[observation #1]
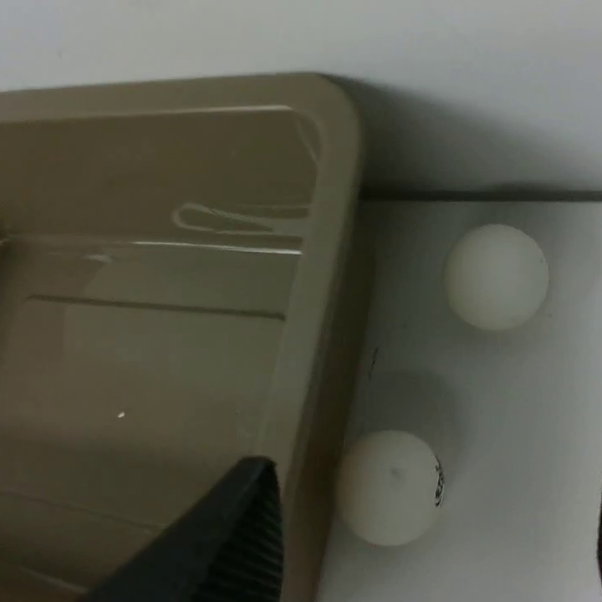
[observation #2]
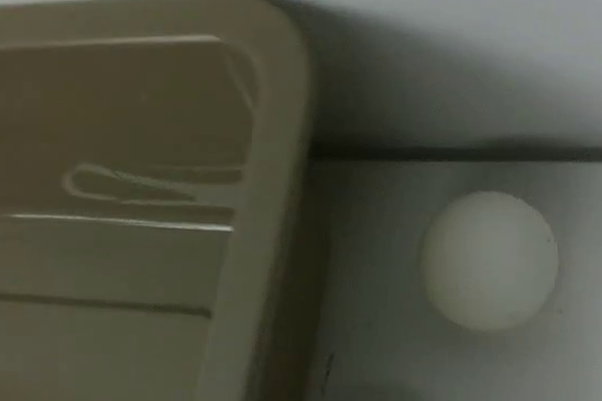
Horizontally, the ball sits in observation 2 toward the right.
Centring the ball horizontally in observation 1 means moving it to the left.
